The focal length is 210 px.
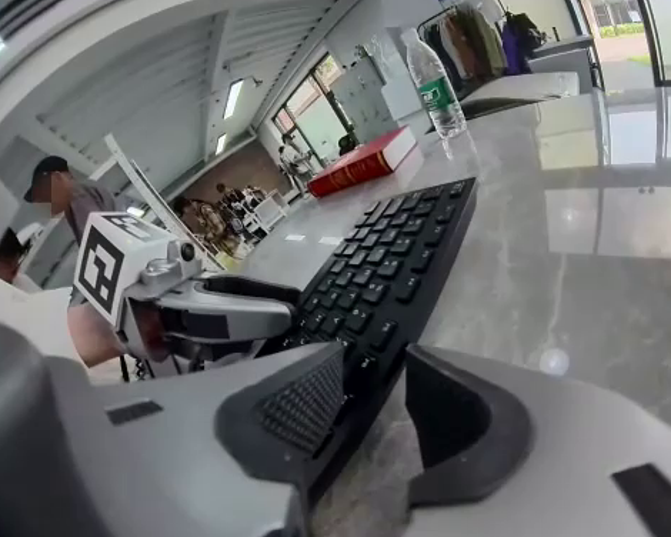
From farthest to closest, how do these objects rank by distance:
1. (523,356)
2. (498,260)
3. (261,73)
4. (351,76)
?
(261,73) → (351,76) → (498,260) → (523,356)

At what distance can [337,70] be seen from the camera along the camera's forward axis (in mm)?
3022

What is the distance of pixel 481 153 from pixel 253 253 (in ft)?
1.893

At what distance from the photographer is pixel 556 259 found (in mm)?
96

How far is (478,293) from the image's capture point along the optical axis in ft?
0.405

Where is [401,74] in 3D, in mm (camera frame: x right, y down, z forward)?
(775, -2476, 2006)

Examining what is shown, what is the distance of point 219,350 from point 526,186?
355mm

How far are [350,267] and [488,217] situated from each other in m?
0.132

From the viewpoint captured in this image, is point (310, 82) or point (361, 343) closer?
point (361, 343)

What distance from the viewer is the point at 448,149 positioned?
0.315 m

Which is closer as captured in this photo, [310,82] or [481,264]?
[481,264]

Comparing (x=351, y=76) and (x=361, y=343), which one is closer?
(x=361, y=343)

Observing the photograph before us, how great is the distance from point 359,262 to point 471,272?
84 mm

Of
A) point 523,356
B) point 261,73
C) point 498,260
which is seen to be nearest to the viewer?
point 523,356

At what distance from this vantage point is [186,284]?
0.185 m

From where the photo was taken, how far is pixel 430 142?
1.316ft

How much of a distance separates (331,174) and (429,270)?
444 millimetres

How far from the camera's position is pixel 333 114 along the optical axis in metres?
3.887

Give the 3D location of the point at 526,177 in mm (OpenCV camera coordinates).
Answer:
(193, -88, 154)

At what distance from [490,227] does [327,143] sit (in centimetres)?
521.1

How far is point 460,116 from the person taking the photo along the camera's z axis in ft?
1.040

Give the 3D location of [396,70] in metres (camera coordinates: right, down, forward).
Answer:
(0.705, -2.561, 2.019)

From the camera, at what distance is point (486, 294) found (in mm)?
119
